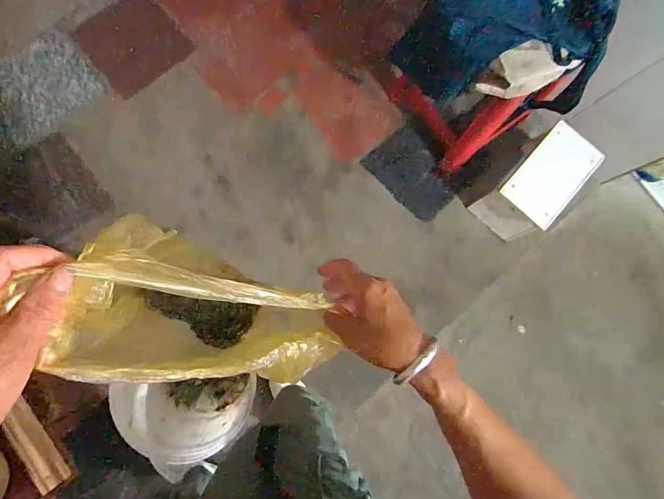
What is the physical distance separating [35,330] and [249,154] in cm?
117.8

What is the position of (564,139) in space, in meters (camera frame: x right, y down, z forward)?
(0.687, -0.329, 1.273)

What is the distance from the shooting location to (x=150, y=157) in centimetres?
126.8

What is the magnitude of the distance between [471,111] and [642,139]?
1.833 ft

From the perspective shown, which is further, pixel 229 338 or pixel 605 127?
pixel 605 127

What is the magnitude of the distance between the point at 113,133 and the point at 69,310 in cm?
121.6

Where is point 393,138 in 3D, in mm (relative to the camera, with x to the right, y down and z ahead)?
(202, -377, 1396)

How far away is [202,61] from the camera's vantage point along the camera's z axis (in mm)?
1320

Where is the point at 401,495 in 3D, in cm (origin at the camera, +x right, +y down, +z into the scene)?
(20.6, 74.5, 125.1)

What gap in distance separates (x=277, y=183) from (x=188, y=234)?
34.4 centimetres

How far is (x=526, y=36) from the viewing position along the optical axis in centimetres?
106.2

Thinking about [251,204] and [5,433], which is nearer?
[5,433]

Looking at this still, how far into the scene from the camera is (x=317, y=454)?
1.620 feet

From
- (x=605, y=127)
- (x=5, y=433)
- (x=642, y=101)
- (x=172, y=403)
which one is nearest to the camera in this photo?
(x=5, y=433)

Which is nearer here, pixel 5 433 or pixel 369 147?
pixel 5 433

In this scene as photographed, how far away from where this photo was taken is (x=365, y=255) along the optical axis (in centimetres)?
137.6

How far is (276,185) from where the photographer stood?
4.469 ft

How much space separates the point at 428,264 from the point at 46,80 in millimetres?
1371

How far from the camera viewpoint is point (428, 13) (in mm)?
1223

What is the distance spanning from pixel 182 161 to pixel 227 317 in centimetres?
94.1

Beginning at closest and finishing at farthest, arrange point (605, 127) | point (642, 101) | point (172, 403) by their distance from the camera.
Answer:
point (172, 403) < point (642, 101) < point (605, 127)

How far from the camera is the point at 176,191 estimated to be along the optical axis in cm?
125.0

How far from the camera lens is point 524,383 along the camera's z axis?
1268 mm
